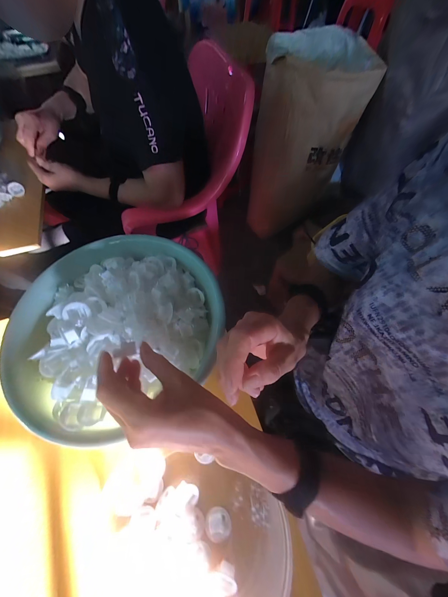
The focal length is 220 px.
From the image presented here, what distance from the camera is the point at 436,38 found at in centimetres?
57.7

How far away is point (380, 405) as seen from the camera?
0.839 feet

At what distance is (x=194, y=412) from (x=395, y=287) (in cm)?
22.1

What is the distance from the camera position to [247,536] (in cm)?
28.0

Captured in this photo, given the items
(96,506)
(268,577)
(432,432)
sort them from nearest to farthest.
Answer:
(432,432) < (268,577) < (96,506)

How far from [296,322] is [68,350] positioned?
300 millimetres

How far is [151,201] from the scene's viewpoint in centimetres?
55.3

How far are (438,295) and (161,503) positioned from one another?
391 mm

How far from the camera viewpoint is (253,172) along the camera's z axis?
36.82 inches

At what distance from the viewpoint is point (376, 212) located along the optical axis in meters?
0.259

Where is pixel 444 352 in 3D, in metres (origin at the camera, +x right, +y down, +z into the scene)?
(0.174, 0.042, 0.175)

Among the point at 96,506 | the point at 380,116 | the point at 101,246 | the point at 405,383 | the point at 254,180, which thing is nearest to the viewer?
the point at 405,383

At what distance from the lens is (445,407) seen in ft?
0.607

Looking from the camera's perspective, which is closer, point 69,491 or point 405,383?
point 405,383

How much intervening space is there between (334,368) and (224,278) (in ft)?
2.326

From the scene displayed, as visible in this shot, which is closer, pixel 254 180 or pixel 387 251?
pixel 387 251

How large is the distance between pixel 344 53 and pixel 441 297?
0.919 meters

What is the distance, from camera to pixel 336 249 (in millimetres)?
324

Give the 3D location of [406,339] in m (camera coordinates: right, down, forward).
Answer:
(0.170, 0.038, 0.206)

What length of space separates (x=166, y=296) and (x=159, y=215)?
1.155ft

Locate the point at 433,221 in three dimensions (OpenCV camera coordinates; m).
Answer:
(0.184, -0.067, 0.195)

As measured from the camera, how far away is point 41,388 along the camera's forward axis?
29.1 cm

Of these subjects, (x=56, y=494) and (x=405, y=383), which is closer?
(x=405, y=383)
